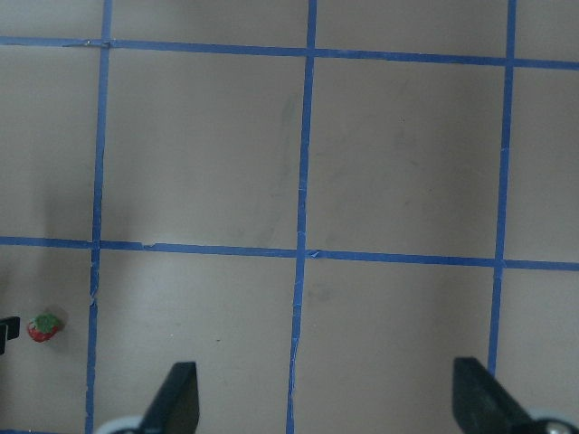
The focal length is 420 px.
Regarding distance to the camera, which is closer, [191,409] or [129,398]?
[191,409]

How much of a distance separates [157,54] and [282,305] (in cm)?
33.2

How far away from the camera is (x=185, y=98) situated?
1.627ft

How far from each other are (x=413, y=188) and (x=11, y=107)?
1.602 feet

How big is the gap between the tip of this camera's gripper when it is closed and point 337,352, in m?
0.36

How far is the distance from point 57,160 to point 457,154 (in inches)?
18.70

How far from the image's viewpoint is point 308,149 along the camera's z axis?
49.8 cm

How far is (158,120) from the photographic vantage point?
49.7cm

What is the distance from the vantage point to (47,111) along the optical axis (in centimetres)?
49.6

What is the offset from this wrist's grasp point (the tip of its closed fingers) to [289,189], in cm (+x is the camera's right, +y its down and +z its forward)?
(-1.4, -9.2, 33.9)

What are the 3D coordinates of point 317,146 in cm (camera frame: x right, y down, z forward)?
(3.1, -8.5, 49.8)

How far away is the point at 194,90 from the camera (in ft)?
1.63

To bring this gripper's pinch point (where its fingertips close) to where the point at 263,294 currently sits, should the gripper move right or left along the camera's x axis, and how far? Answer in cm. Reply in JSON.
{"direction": "left", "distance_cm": 4.5}

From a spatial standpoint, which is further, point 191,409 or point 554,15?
point 554,15

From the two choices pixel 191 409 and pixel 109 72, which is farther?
pixel 109 72

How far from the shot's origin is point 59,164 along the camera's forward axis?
0.50 metres

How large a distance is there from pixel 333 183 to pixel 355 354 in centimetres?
20.7

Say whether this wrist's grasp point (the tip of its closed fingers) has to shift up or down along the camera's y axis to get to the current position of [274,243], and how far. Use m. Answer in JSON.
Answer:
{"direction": "up", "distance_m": 0.028}

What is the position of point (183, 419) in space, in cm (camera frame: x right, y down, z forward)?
(-3.3, 6.1, 12.7)

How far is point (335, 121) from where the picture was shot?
49.7cm

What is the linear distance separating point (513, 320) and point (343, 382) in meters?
0.22

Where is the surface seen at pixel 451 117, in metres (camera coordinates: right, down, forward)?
(0.191, -0.119, 0.496)

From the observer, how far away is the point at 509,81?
49.5 centimetres

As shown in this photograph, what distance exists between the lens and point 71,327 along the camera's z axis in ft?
1.65

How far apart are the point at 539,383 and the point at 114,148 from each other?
58.4cm
